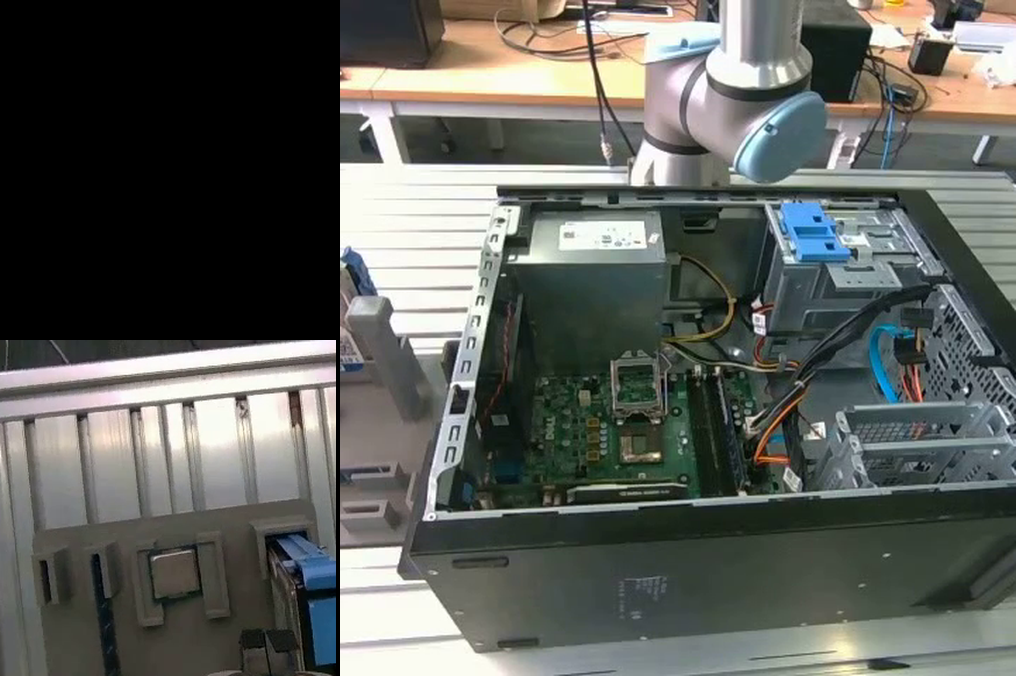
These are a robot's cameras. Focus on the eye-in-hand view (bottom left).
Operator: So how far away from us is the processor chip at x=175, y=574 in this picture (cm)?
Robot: About 33.1 centimetres from the camera.
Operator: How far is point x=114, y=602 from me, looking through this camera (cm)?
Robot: The depth is 34.7 centimetres.
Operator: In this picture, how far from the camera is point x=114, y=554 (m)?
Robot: 0.338 metres.
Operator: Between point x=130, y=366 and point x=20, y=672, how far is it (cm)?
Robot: 24.1 centimetres or so.
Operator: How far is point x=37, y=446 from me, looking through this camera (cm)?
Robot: It's roughly 35.9 centimetres from the lens.
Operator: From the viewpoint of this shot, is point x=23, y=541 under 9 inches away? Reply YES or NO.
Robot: NO
